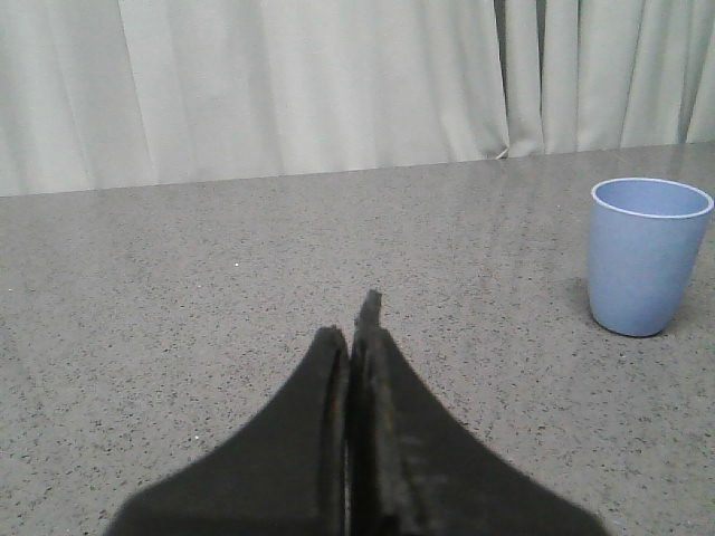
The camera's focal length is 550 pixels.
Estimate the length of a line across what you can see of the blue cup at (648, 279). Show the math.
Real span ≈ 12.1 cm
Edge pixels: (645, 336), (654, 179)
Span in the image = √((654 − 645)² + (336 − 179)²) = 157 px
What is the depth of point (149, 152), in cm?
78.7
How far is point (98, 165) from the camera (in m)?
0.790
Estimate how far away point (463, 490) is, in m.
0.064
